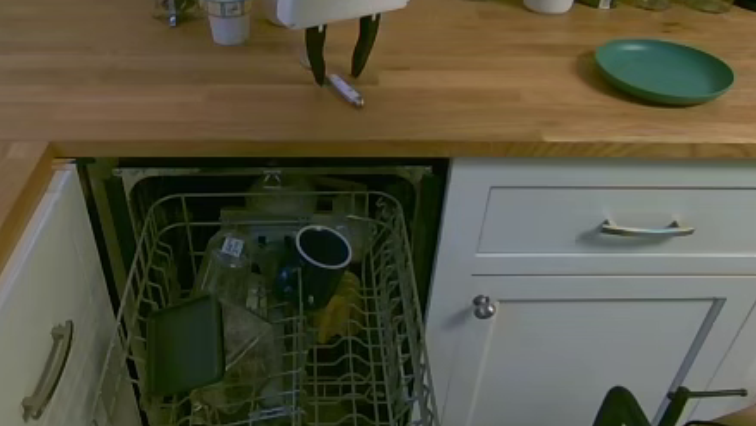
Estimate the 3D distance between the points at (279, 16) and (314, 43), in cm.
6.6
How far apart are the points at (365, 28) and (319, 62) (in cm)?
8.4
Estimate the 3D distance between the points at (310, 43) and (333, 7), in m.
0.06
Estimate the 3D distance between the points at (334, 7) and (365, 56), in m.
0.11
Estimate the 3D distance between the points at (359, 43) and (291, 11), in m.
0.15
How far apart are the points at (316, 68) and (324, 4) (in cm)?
9.5
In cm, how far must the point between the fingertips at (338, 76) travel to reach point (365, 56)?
4.9
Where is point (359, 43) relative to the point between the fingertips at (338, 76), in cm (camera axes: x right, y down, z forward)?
2.9, -4.6, -0.8
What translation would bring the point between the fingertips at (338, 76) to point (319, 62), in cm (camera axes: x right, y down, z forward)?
-2.9, -1.0, -4.6
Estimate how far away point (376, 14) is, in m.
0.95
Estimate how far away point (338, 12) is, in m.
0.91
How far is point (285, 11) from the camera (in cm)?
87.0
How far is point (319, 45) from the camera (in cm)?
93.0
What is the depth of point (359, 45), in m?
0.99
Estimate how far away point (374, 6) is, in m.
0.93
